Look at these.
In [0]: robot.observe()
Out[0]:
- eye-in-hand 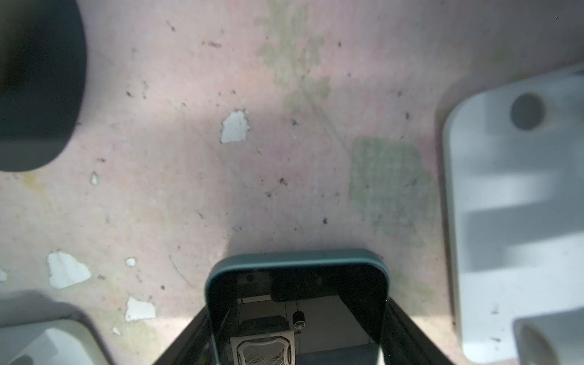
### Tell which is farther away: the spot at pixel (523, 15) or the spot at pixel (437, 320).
The spot at pixel (437, 320).

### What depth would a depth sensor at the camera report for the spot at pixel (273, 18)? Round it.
About 7 cm.

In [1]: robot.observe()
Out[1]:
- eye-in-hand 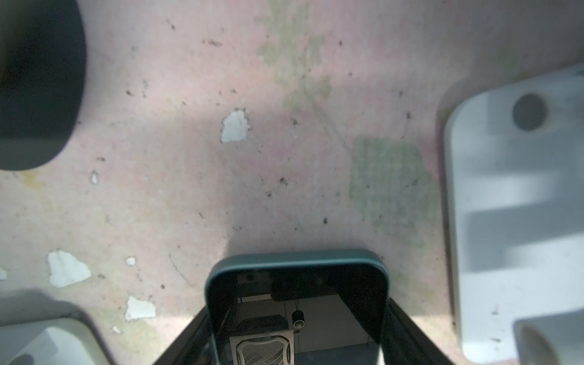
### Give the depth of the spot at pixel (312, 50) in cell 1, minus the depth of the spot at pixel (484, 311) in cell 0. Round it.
-2 cm.

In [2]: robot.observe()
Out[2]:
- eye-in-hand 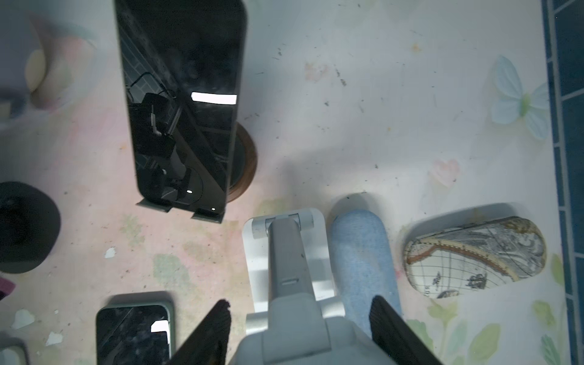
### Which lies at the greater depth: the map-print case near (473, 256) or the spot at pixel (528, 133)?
The spot at pixel (528, 133).

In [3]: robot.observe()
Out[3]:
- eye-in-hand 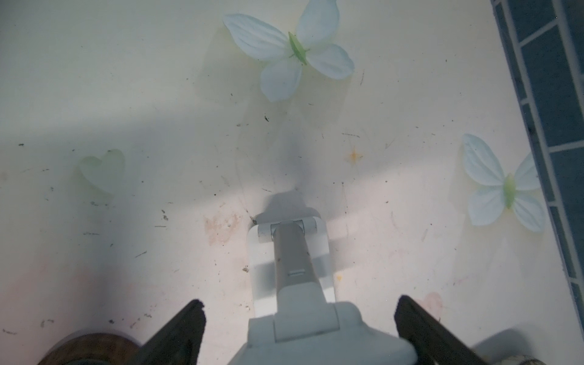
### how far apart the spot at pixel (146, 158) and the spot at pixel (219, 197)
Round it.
About 7 cm.

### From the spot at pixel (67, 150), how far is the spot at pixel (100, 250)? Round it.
About 8 cm.

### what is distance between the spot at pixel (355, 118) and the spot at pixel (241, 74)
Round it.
About 11 cm.

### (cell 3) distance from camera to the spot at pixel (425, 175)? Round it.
About 20 cm.

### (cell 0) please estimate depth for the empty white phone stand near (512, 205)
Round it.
About 8 cm.

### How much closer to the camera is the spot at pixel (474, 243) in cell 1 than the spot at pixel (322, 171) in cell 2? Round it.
15 cm.

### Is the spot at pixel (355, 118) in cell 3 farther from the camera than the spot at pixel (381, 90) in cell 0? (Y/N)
Y.

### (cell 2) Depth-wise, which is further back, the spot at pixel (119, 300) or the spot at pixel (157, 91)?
The spot at pixel (119, 300).

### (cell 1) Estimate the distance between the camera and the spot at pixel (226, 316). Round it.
About 8 cm.

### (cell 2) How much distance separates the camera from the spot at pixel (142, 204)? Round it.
About 17 cm.

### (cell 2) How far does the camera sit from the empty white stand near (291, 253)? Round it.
About 12 cm.

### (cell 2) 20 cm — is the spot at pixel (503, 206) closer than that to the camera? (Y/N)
N.

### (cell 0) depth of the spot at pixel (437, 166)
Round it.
About 8 cm.

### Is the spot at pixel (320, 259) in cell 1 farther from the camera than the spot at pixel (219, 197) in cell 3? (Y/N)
N.

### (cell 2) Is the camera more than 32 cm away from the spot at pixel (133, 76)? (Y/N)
N.

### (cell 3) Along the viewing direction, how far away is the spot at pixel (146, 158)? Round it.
About 17 cm.

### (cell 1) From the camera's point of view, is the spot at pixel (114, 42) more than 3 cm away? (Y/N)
Y.

